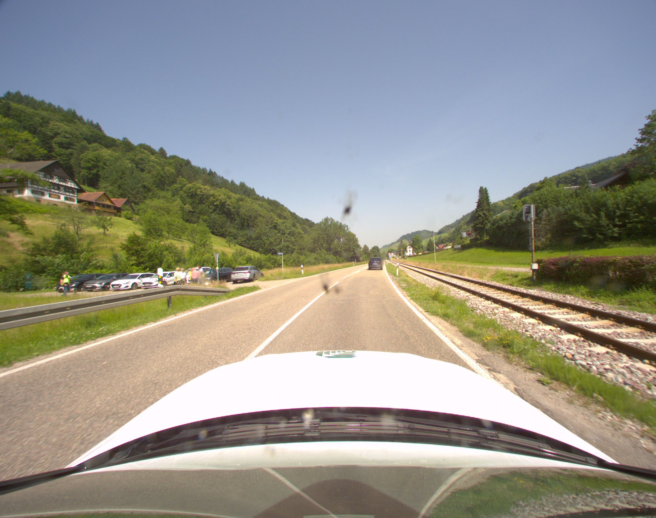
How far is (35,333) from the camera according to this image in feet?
21.7

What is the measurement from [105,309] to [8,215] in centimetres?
4490

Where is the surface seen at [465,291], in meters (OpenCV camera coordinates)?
(6.15, 1.55, 11.41)

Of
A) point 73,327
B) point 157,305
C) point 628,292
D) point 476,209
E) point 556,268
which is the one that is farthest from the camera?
point 476,209

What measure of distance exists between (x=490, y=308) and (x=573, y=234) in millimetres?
49446

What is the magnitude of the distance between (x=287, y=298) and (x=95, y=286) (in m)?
22.6

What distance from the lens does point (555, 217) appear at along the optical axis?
145 ft

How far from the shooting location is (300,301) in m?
9.31

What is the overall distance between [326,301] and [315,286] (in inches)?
212

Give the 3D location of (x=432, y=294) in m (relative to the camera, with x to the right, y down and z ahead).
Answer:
(3.74, 1.35, 9.17)

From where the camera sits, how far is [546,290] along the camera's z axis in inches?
424

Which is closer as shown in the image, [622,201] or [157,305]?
[157,305]

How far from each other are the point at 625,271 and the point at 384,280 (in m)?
10.7

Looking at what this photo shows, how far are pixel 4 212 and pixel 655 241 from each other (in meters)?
85.4

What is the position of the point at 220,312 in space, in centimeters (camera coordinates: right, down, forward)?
(-346, 167, 760)

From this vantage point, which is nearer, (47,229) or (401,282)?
(401,282)

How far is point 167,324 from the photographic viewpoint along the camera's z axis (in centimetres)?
601

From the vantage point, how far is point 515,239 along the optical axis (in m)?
54.6

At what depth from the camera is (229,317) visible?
6747 mm

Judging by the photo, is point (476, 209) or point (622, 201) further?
point (476, 209)

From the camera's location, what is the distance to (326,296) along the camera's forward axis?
1035 centimetres

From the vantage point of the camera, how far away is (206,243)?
55.7 metres

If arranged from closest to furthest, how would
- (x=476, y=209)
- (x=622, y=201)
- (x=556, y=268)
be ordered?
(x=556, y=268) → (x=622, y=201) → (x=476, y=209)
